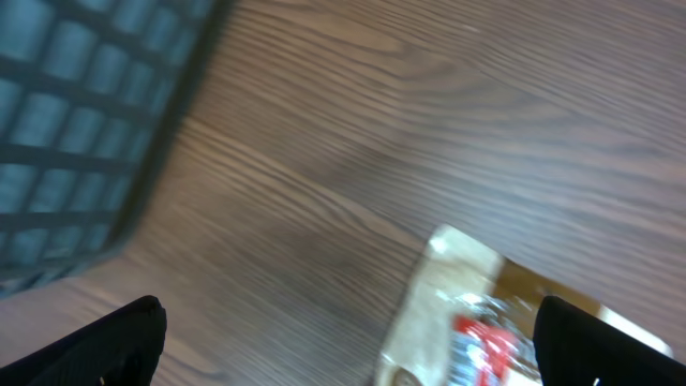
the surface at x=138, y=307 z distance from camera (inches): 3.3
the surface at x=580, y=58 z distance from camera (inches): 9.3
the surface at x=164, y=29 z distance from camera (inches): 8.4
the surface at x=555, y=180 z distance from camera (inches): 9.2
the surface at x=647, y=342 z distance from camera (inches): 8.6
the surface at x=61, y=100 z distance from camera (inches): 6.6
